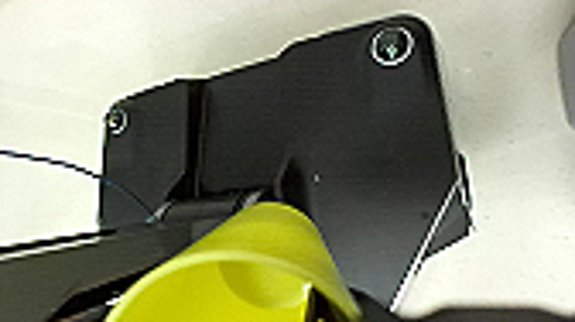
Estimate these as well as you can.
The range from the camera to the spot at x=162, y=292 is 11 cm.
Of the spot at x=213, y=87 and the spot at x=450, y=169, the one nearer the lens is the spot at x=450, y=169.
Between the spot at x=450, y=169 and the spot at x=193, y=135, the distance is 43 cm.
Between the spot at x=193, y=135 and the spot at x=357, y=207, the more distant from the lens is the spot at x=193, y=135.
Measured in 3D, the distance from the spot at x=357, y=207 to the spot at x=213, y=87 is 38 cm.
